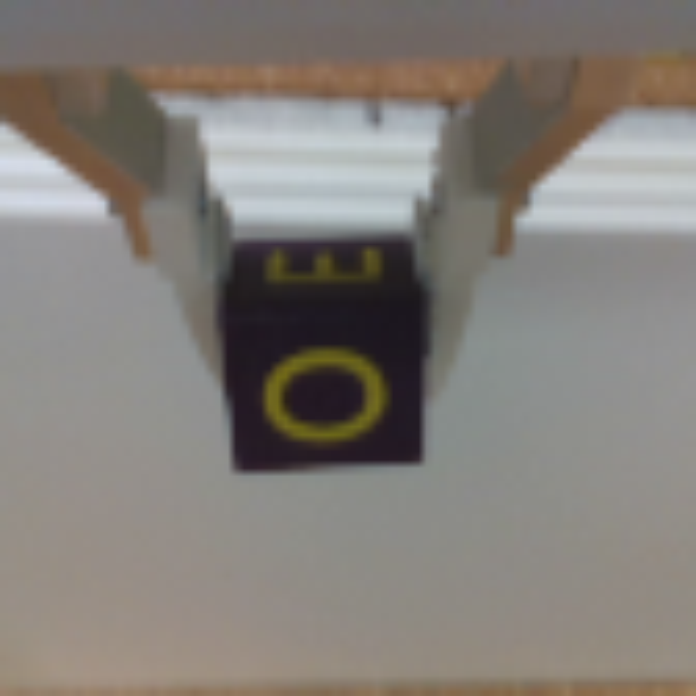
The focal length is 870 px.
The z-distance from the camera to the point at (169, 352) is 25 centimetres.
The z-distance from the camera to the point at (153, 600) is 33 centimetres.
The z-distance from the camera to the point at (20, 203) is 22 centimetres.
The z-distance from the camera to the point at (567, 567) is 32 centimetres.
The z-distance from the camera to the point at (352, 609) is 33 centimetres.
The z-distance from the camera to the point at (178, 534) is 30 centimetres.
